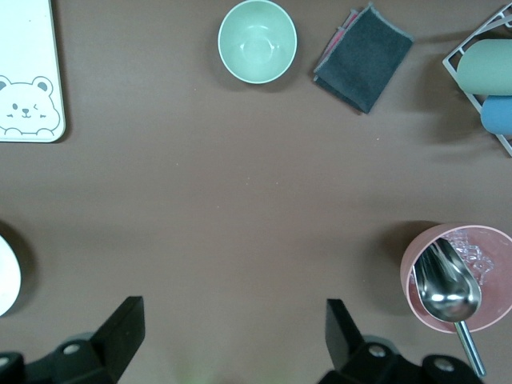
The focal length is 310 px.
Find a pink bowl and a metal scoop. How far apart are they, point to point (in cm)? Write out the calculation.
Pink bowl: pixel (494, 244), depth ≈ 53.4 cm
Metal scoop: pixel (450, 294), depth ≈ 52.3 cm
Gap in the image plane ≈ 11.8 cm
Depth gap = 53.4 - 52.3 = 1.1 cm
Total distance = sqrt(gap in the image plane^2 + depth gap^2) = sqrt(11.8^2 + 1.1^2) = 11.9 cm
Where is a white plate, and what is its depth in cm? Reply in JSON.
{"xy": [10, 267], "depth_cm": 57.7}
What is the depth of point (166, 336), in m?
0.630
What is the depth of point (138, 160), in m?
0.557
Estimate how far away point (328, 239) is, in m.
0.585
